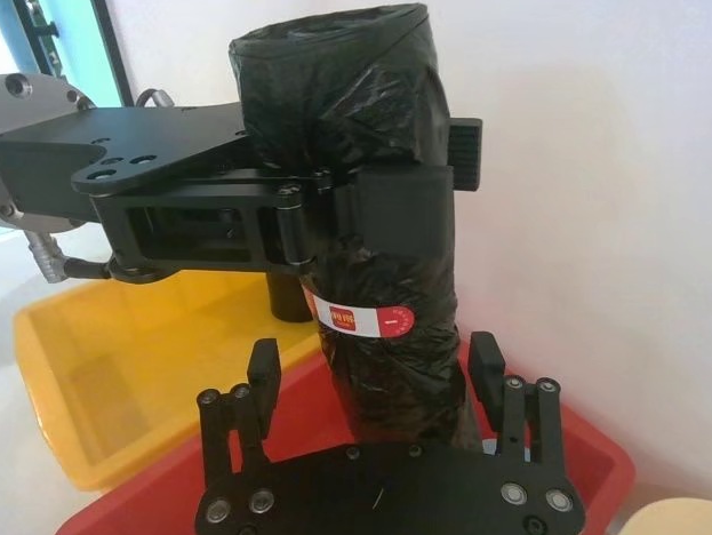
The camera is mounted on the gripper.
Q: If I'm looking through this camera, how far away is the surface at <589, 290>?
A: around 24.0 centimeters
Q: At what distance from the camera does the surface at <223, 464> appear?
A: around 12.6 centimeters
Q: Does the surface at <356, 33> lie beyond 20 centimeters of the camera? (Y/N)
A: N
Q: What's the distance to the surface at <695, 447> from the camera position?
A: around 22.7 centimeters
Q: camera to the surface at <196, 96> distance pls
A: around 52.2 centimeters
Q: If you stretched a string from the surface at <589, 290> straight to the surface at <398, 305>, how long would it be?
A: around 17.0 centimeters
